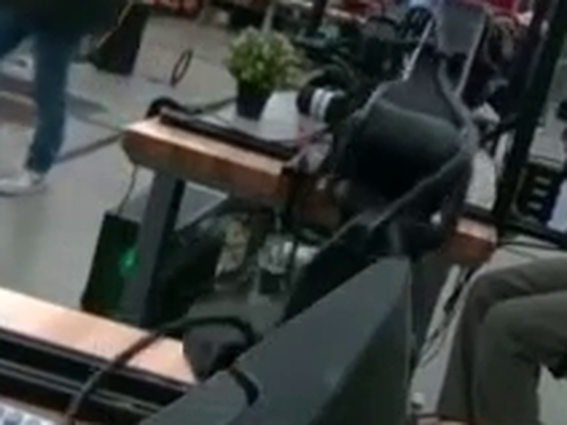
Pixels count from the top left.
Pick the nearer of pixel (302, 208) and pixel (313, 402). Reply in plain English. Of pixel (302, 208) and pixel (313, 402), the lower depth value goes to pixel (313, 402).
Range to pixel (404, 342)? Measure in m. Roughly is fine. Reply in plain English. Pixel (404, 342) is at a depth of 0.1 m.
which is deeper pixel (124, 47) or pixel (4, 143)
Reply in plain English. Ranking pixel (124, 47) and pixel (4, 143) by depth, the farther comes out as pixel (124, 47).
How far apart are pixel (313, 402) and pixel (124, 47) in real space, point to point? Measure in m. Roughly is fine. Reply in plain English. The straight-line distance between pixel (313, 402) and pixel (124, 47) is 6.1 m.
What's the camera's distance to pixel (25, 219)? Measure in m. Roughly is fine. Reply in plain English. In camera coordinates, pixel (25, 219) has a depth of 3.7 m.
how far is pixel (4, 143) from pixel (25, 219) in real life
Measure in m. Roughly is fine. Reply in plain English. The distance from pixel (25, 219) to pixel (4, 143) is 0.8 m.
